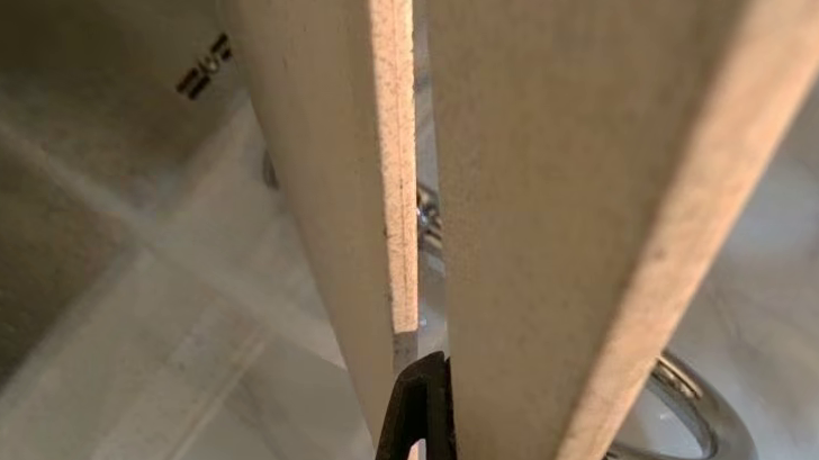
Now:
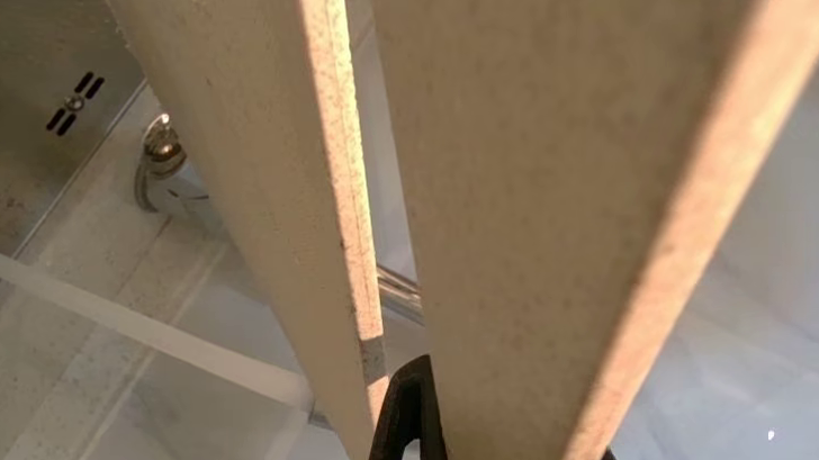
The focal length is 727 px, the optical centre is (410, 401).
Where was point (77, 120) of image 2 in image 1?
[210, 84]
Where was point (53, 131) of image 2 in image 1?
[184, 93]
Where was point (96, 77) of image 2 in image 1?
[233, 37]
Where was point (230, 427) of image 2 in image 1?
[342, 431]
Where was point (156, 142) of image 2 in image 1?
hidden
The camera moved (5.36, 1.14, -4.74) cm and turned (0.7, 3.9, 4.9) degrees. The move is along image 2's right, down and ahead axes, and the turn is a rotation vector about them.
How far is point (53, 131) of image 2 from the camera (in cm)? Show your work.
Same point in image 1: (184, 93)
Lens distortion: small
Corrected for the turn = (184, 93) rotated by (-0.7, -3.9, -4.9) degrees = (104, 119)
Parallax in x = 104 − 53 = 51 px
Pixels from centre = 104 − 410 = -306 px
Depth = (focal length × move right − pixels from centre × move ahead) ÷ parallax = (727 × 5.36 − (-306) × (-4.74)) ÷ 51 = (3896.72 − 1450.44) ÷ 51 = 2446.28 ÷ 51 = 48.0 cm
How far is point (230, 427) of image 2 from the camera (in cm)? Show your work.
Same point in image 1: (342, 431)
Lens distortion: small
Corrected for the turn = (342, 431) rotated by (-0.7, -3.9, -4.9) degrees = (295, 448)
Parallax in x = 295 − 230 = 65 px
Pixels from centre = 295 − 410 = -115 px
Depth = (focal length × move right − pixels from centre × move ahead) ÷ parallax = (727 × 5.36 − (-115) × (-4.74)) ÷ 65 = (3896.72 − 545.1) ÷ 65 = 3351.62 ÷ 65 = 51.6 cm
